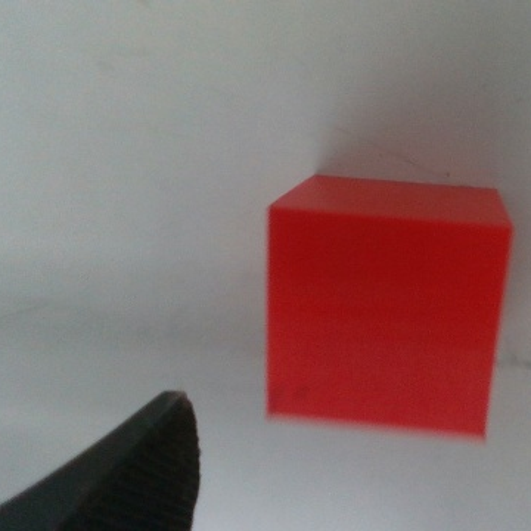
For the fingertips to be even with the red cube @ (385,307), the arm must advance 2.5 centimetres.
